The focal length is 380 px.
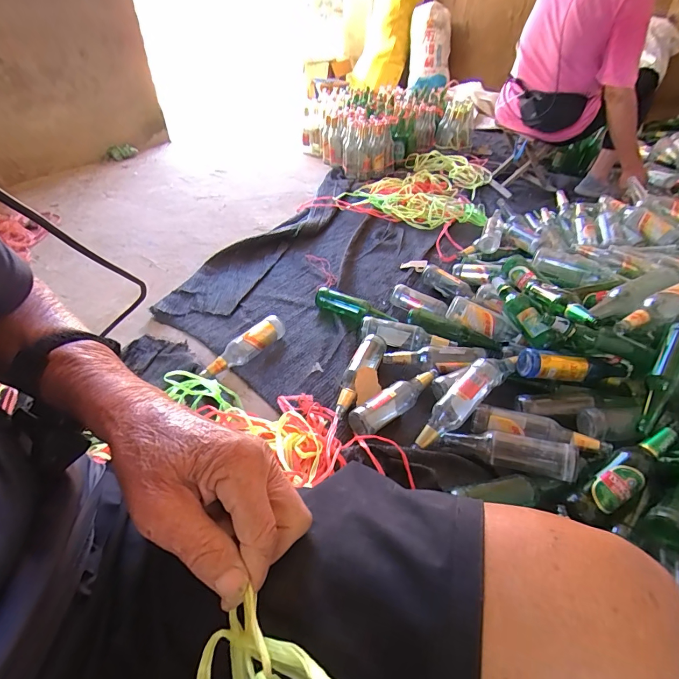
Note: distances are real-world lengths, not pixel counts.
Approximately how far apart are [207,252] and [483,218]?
1.143 meters

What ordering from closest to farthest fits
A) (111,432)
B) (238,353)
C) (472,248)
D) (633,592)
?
(633,592) → (111,432) → (238,353) → (472,248)

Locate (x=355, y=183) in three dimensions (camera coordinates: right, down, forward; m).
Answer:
(0.083, -0.793, 1.919)

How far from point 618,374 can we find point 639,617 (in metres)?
0.880

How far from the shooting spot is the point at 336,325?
113.6 centimetres

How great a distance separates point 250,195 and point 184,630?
1.865m

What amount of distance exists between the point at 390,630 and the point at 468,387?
0.669 metres

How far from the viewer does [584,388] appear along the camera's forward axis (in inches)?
35.42

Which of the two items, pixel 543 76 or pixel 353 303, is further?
pixel 543 76

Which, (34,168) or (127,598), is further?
(34,168)

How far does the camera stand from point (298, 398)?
0.887 metres

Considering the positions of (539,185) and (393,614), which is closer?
(393,614)

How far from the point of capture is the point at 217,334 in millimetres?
1107

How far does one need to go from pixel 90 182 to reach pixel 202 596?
7.454 feet

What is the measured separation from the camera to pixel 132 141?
219.7 centimetres

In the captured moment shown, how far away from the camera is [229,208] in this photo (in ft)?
5.754

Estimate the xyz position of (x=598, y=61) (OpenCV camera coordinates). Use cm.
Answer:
(106.4, -114.6, 155.7)

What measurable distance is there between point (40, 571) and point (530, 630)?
0.281 meters

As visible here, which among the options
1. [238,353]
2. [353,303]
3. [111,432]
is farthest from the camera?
[353,303]

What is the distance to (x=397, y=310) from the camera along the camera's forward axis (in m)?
1.209

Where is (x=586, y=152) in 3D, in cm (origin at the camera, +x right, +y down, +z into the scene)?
(131.3, -99.3, 200.9)

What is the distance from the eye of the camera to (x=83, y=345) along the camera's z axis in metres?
0.287

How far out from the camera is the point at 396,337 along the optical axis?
108.4cm
